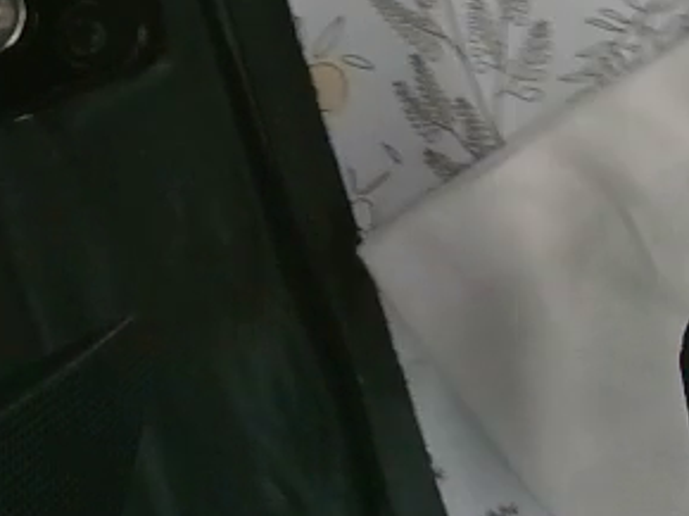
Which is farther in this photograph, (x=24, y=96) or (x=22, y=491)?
(x=24, y=96)

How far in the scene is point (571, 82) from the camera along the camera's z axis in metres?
0.196

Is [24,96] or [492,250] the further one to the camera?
[24,96]

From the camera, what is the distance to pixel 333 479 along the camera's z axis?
0.717 feet

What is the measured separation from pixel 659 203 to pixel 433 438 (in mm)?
72

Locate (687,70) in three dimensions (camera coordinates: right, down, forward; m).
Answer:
(0.072, -0.040, 0.190)

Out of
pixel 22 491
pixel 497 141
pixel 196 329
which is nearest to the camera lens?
pixel 22 491

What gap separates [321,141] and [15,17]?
8.0 centimetres

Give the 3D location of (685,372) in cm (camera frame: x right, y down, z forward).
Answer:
(5.5, 1.8, 14.7)

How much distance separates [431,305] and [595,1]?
75mm

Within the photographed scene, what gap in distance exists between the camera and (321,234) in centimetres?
21.4

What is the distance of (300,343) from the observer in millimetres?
218

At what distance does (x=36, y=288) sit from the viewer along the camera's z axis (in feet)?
0.765

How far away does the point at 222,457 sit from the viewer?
22.5 centimetres

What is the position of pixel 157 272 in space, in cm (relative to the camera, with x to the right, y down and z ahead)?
(-4.3, 0.3, 22.5)

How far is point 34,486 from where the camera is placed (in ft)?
0.359

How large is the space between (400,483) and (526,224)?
6.6 cm

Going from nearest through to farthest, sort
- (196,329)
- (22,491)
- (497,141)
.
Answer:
1. (22,491)
2. (497,141)
3. (196,329)

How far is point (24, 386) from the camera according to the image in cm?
11.5

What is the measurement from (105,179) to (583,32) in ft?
0.379

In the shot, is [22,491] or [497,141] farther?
[497,141]

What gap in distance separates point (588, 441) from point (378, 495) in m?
0.049

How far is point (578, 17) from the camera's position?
0.195 meters
